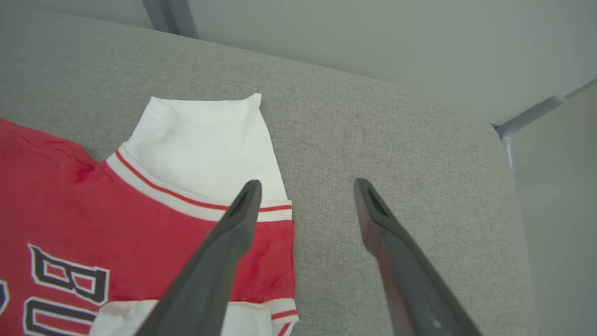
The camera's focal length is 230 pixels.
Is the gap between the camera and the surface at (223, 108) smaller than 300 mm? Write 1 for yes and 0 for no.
1
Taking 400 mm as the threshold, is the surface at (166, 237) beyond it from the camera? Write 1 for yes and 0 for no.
0
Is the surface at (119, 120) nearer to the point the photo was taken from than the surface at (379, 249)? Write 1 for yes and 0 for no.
0
